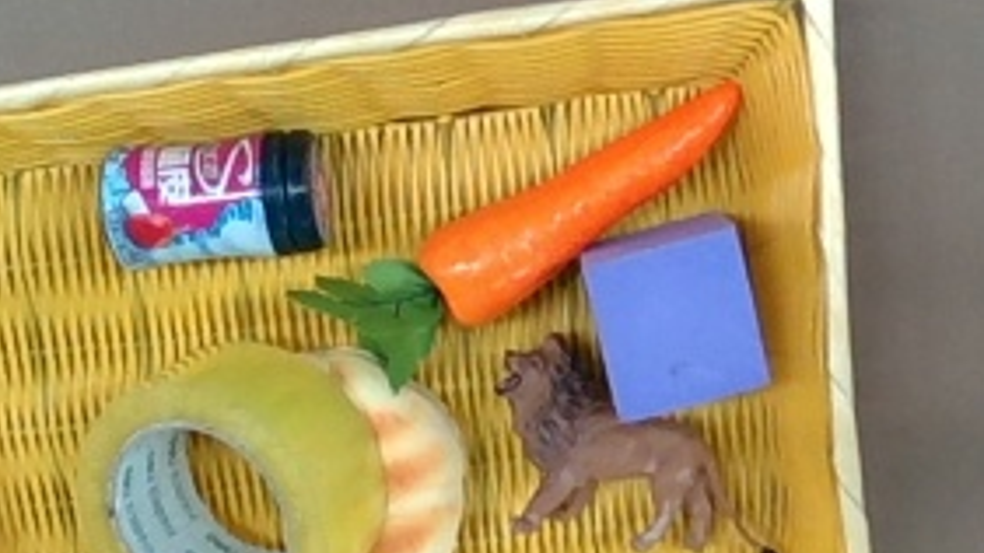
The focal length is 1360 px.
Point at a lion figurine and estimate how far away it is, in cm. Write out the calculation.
Location: (569, 428)
Edge pixels: (523, 442), (705, 442)
Apparent size = 705 - 523 = 182 px
True size ≈ 7.4 cm
Distance from the camera = focal length × true size / apparent size = 1360 × 7.4 / 182 = 55.3 cm
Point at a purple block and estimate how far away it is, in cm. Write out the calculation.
Location: (670, 288)
Edge pixels: (656, 230), (696, 404)
Apparent size = √((696 - 656)² + (404 - 230)²) = 179 px
True size ≈ 6.7 cm
Distance from the camera = focal length × true size / apparent size = 1360 × 6.7 / 179 = 50.9 cm
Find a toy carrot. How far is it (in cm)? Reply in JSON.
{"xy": [499, 253], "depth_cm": 52.2}
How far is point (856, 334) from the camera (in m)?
0.571
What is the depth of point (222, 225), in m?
0.509
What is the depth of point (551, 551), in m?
0.584
